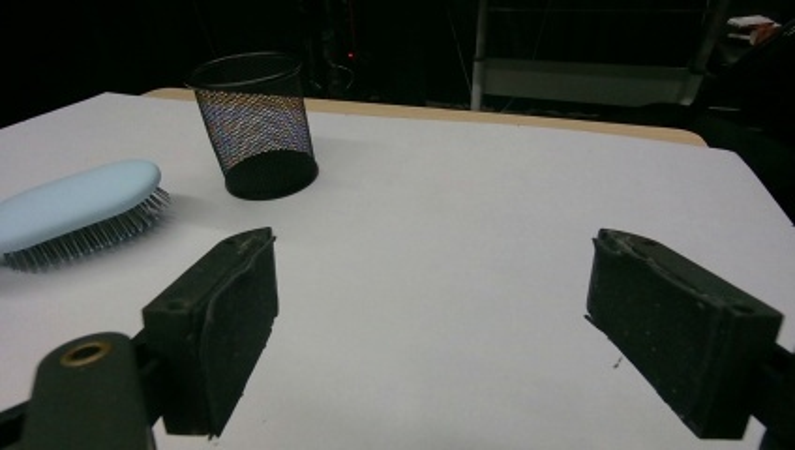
**Question:** Which way should the gripper drift, left or right, to steer clear of the cup?
**Answer:** right

**Question:** Would the cup have to move leftward in the picture to reach its centre?
**Answer:** no

